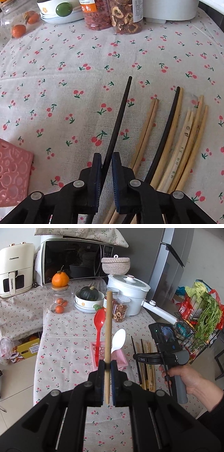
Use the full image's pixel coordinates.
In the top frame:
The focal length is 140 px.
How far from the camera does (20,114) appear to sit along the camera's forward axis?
16.8 cm

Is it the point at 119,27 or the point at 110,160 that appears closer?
the point at 110,160

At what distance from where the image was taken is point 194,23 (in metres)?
0.23

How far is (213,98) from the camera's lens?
14.8cm

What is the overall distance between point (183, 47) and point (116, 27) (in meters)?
0.12

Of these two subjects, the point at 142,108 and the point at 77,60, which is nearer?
the point at 142,108

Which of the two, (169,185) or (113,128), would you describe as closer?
(169,185)

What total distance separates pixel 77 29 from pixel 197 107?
25.7 centimetres

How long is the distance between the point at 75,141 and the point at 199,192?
0.476 ft

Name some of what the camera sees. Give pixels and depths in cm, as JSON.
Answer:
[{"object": "pink basket", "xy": [0, 175], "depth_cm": 8.5}, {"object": "black chopstick", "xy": [120, 116], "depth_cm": 14.8}]

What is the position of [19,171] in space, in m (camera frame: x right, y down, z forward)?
(-0.098, 0.062, 0.113)

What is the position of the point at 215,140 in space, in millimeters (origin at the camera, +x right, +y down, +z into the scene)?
(119, 30, 125)

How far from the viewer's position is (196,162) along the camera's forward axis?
118 mm

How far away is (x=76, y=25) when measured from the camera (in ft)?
0.82

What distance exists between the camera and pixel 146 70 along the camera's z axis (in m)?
0.18

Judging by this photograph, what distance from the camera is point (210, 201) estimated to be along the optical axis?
95 millimetres

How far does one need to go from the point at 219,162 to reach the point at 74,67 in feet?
0.75

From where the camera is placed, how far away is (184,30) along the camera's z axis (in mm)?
213
